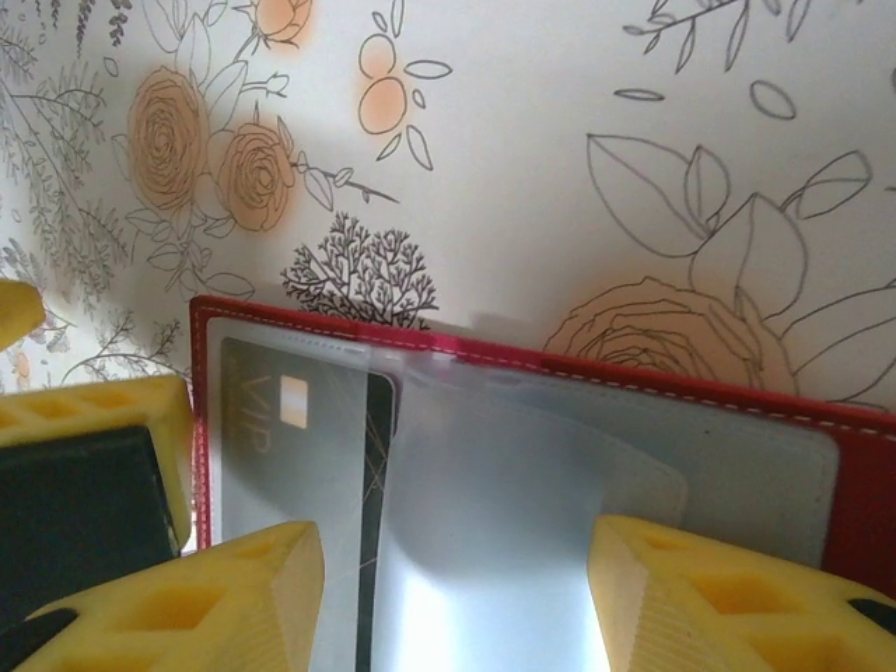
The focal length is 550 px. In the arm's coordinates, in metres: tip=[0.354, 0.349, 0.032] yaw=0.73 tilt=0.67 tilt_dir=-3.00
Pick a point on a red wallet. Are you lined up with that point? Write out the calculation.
Red wallet: pixel (857, 542)
Where the gripper would land if it went straight down: (493, 518)
Offset right in the picture ~ 0.056 m
Offset up in the picture ~ 0.007 m (as if seen from straight overhead; perspective puts the point's pixel below the landing spot)
Picture right, in the arm's axes = (cos(yaw), sin(yaw)) = (cos(0.73), sin(0.73)) = (0.745, 0.667)
Picture up, in the arm's axes = (-sin(yaw), cos(yaw)) = (-0.667, 0.745)
Move = offset right * picture right + offset up * picture up = 0.056 * (0.745, 0.667) + 0.007 * (-0.667, 0.745) = (0.037, 0.043) m
Target = tip + move = (0.354, 0.349) + (0.037, 0.043) = (0.391, 0.392) m
Length of the move = sqrt(0.037**2 + 0.043**2) = 0.057 m
Lined up (within 0.02 m)? 0.057 >= 0.02, so no
